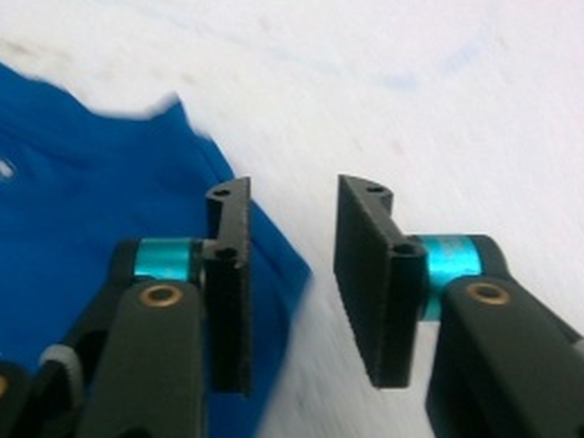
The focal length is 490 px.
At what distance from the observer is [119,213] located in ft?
0.460

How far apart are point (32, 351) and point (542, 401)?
106 mm

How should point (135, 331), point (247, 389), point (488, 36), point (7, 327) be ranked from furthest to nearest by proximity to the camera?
point (488, 36), point (7, 327), point (247, 389), point (135, 331)

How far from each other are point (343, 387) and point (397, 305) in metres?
0.046

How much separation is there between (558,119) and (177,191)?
123mm

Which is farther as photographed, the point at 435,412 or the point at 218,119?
the point at 218,119

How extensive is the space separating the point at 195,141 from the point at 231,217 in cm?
6.2

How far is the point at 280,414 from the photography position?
4.68 inches

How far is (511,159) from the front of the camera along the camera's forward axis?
15.6 centimetres

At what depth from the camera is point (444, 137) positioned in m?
0.161

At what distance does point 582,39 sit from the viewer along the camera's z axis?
182 millimetres

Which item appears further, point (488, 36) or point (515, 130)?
point (488, 36)

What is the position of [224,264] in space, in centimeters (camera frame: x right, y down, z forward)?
(-1.1, 0.7, 7.8)

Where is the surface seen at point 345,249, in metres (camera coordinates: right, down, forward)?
(0.012, 0.007, 0.109)

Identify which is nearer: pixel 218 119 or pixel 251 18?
pixel 218 119

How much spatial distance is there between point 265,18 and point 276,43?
15mm

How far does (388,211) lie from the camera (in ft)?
0.351

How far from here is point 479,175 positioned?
0.154 metres

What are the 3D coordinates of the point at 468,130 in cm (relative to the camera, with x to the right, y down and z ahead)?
(5.6, -2.8, 16.2)

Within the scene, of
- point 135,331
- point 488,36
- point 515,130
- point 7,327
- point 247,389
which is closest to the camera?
point 135,331

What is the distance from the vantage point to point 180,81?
0.176 metres

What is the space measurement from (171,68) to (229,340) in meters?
0.129

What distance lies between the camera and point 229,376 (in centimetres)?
8.5
